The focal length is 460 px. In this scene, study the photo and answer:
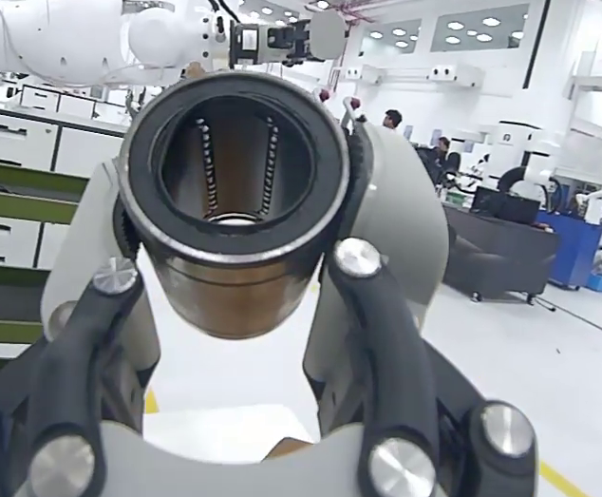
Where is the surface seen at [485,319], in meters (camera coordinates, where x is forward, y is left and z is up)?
(2.951, -1.101, -0.422)

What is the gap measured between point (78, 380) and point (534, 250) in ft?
11.738

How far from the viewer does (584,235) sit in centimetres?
368.6

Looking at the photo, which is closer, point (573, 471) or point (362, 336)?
point (362, 336)

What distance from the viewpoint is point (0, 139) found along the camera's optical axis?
5.057ft

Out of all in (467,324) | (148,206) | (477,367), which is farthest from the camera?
(467,324)

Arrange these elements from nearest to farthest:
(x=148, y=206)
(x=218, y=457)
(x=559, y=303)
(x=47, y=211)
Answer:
1. (x=148, y=206)
2. (x=218, y=457)
3. (x=47, y=211)
4. (x=559, y=303)

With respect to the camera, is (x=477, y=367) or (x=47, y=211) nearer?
(x=47, y=211)

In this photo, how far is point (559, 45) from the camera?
5070 millimetres

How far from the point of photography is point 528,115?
536.1 centimetres

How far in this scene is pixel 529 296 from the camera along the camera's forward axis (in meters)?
3.480

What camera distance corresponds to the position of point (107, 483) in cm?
6.1

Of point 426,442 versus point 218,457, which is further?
point 218,457

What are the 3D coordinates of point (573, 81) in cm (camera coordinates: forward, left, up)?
(508.4, -309.5, 187.2)

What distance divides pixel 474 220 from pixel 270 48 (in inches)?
117.30

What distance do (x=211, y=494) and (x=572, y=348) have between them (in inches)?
125.93

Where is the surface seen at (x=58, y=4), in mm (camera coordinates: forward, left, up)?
(464, 288, 283)

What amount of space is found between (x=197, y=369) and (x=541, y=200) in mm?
2652

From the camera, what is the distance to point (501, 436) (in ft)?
0.248

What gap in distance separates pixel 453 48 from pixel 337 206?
675.2 cm

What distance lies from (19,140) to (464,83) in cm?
555.1

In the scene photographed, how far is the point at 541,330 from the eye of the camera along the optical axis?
9.717ft

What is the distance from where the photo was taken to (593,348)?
9.407 feet
